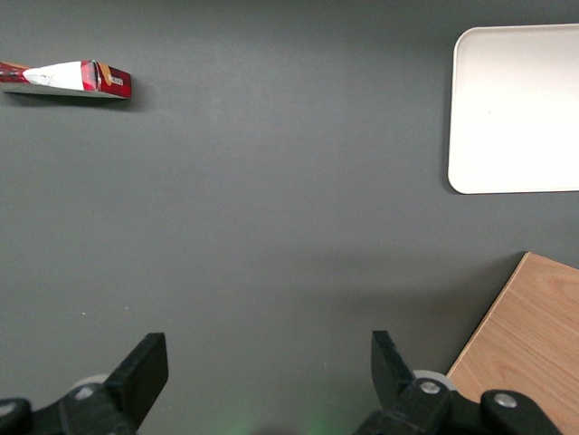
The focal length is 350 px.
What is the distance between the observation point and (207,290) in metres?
0.65

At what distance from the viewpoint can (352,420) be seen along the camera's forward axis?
0.70 metres

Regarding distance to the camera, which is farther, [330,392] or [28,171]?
[330,392]

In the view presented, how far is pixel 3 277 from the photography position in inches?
25.46

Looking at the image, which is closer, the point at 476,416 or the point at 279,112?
the point at 476,416

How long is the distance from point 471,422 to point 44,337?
0.80m

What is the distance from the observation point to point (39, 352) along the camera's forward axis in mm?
675

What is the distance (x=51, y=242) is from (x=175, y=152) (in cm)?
28.5

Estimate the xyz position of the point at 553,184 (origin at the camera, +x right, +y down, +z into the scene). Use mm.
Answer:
(456, -66, 609)

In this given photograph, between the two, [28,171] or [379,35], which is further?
[28,171]

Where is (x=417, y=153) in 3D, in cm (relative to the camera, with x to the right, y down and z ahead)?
(21.5, -11.8, 60.2)

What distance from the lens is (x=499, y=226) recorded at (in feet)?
2.05

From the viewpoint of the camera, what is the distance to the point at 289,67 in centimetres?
57.6

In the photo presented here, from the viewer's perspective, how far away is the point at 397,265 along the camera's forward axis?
25.13 inches

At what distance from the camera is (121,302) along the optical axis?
655 mm

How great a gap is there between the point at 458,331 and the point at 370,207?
0.966 ft

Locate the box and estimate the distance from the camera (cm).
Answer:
(64, 79), 48.2 cm

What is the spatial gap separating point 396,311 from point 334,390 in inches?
7.92
